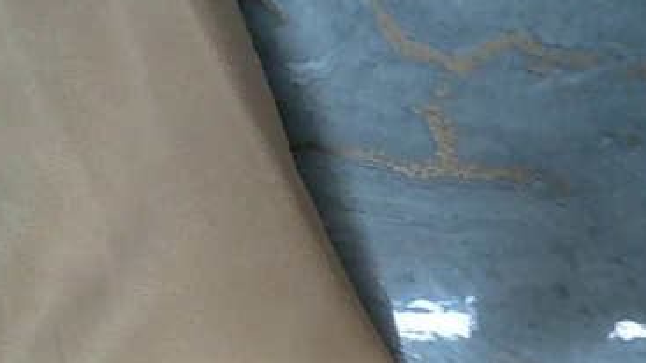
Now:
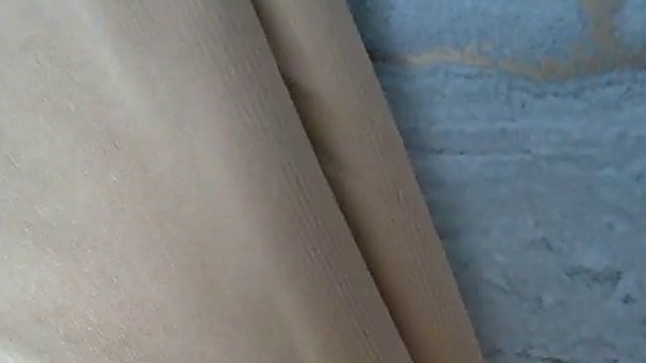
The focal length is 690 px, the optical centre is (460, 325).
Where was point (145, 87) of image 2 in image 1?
[167, 142]
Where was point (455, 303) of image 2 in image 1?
[352, 310]
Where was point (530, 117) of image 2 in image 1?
[404, 197]
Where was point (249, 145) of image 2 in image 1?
[229, 189]
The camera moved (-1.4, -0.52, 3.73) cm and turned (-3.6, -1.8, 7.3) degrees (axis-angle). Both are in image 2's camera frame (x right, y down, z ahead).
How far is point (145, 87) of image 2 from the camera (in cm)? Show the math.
Same point in image 1: (167, 142)
Lens distortion: small
Without the rotation = (167, 142) rotated by (3.6, 1.8, -7.3) degrees = (164, 136)
Disparity in y = 136 - 87 = 49 px
Pixels from centre = 136 - 325 = -189 px
Depth = (focal length · move down - pixels from centre · move ahead) / disparity = (690 · (-0.52) - (-189) · 3.73) / 49 = (-358.8 - (-704.97)) / 49 = 346.17 / 49 = 7.1 cm
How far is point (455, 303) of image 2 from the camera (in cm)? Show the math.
Same point in image 1: (352, 310)
Lens distortion: small
Without the rotation = (352, 310) rotated by (3.6, 1.8, -7.3) degrees = (370, 279)
Disparity in x = 370 - 455 = -85 px
Pixels from centre = 370 - 460 = -90 px
Depth = (focal length · move right - pixels from centre · move ahead) / disparity = (690 · (-1.4) - (-90) · 3.73) / (-85) = (-966 - (-335.7)) / (-85) = -630.3 / (-85) = 7.4 cm
